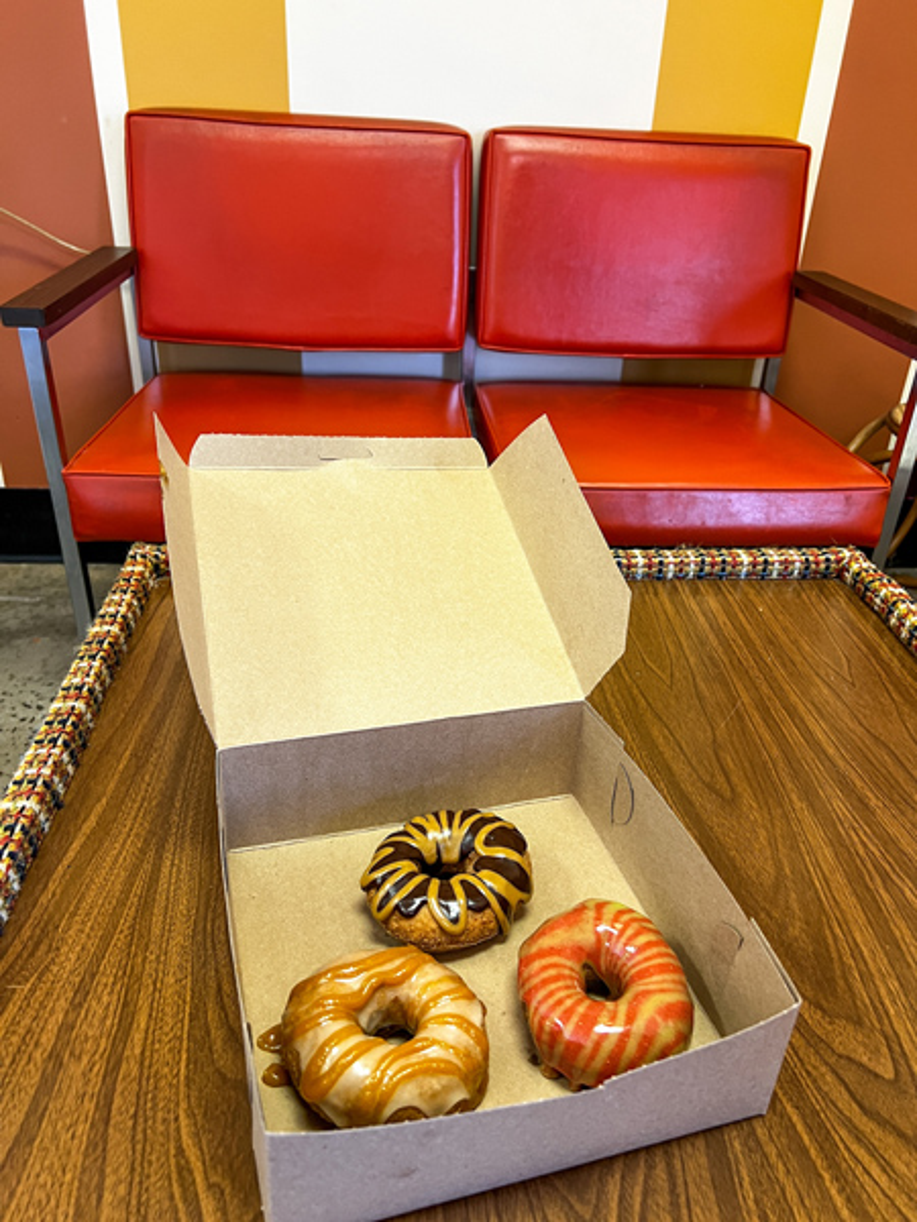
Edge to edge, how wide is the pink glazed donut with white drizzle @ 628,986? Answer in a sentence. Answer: The true width of the pink glazed donut with white drizzle @ 628,986 is 8.5 centimetres.
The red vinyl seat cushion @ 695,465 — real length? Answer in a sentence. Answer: The true length of the red vinyl seat cushion @ 695,465, not its pixel size, is 46.0 centimetres.
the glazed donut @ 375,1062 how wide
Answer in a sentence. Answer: To fit around the glazed donut @ 375,1062, the fingers should spread 10.0 centimetres.
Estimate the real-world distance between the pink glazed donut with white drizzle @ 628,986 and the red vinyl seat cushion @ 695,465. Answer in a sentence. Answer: The Euclidean distance from the pink glazed donut with white drizzle @ 628,986 to the red vinyl seat cushion @ 695,465 measures 87.1 centimetres.
